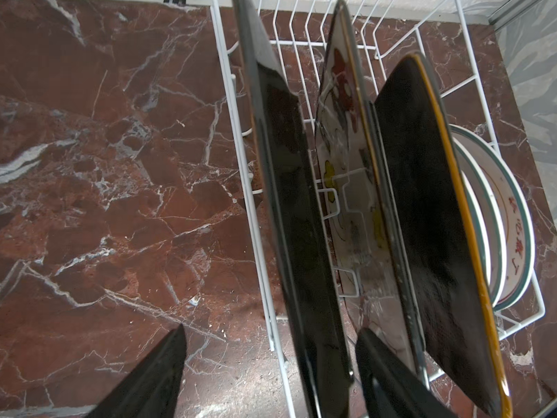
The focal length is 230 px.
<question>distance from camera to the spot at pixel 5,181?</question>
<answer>roughly 22 centimeters</answer>
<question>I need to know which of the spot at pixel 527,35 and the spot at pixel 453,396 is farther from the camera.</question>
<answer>the spot at pixel 527,35</answer>
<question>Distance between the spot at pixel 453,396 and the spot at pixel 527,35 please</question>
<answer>roughly 74 centimeters</answer>
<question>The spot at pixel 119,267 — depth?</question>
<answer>roughly 25 centimeters</answer>
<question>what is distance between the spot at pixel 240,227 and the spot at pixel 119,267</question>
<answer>roughly 14 centimeters</answer>
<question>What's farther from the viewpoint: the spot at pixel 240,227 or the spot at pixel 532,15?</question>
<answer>the spot at pixel 532,15</answer>
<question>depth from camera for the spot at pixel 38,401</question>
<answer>roughly 21 centimeters</answer>
